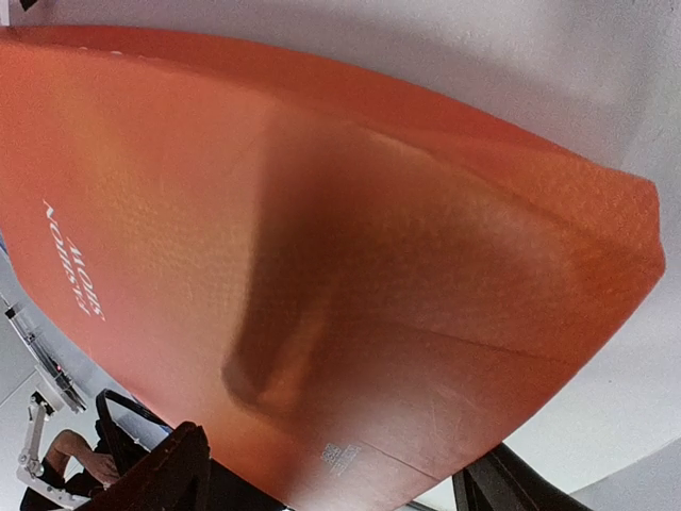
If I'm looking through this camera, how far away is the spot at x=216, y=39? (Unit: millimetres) 75 mm
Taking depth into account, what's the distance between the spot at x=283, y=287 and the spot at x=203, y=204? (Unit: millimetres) 22 mm
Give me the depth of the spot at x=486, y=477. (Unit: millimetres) 73 mm
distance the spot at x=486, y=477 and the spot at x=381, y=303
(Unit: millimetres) 55 mm
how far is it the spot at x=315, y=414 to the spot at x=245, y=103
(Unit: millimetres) 73 mm
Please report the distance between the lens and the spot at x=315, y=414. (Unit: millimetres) 87 mm
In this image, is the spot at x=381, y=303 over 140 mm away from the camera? no
